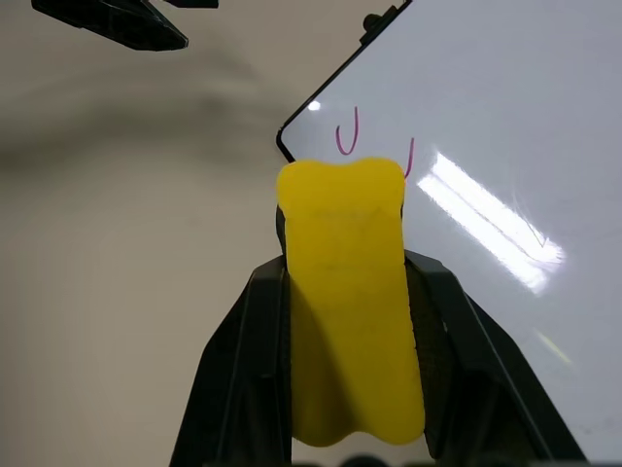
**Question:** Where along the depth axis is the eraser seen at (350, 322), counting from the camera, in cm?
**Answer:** about 8.0 centimetres

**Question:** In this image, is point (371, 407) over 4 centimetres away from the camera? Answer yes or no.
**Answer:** yes

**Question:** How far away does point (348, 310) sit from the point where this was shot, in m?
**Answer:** about 0.080 metres

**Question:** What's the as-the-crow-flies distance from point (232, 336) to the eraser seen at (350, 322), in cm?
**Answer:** about 2.5 centimetres

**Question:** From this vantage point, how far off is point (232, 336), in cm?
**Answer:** about 6.8 centimetres

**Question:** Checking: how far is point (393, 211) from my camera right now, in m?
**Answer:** about 0.088 metres

